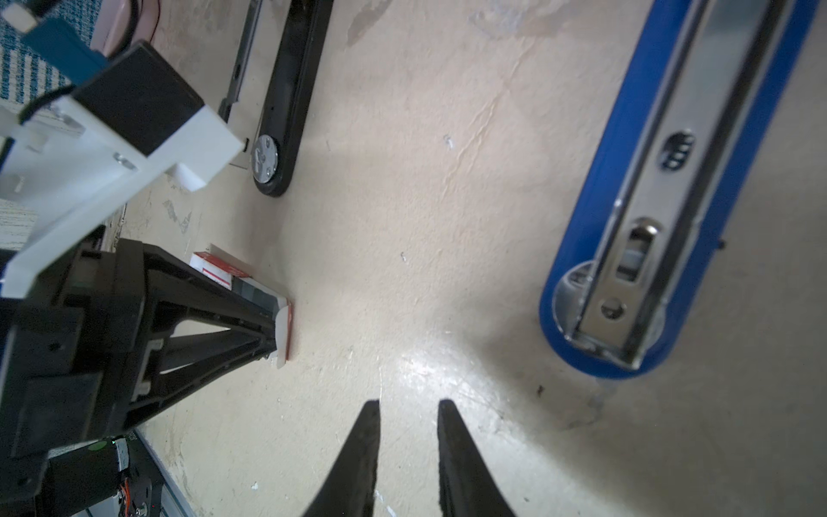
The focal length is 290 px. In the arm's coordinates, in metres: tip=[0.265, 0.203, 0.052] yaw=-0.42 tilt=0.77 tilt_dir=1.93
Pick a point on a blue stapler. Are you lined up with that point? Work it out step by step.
Blue stapler: at (626, 223)
Where the gripper would land if it went straight down: (455, 383)
Error right in the image ≈ 0.059 m
Error up in the image ≈ 0.056 m
Image right, in the arm's axes = (cos(yaw), sin(yaw)) = (cos(-0.42), sin(-0.42)) = (0.913, -0.408)
Image up, in the arm's axes = (-sin(yaw), cos(yaw)) = (0.408, 0.913)
Move = error right × image right + error up × image up = 0.059 × (0.913, -0.408) + 0.056 × (0.408, 0.913) = (0.077, 0.027) m
New position = tip + move = (0.265, 0.203) + (0.077, 0.027) = (0.342, 0.230) m
Distance to move = √(0.077² + 0.027²) = 0.082 m
Lined up (within 0.02 m)? 0.082 ≥ 0.02, so no
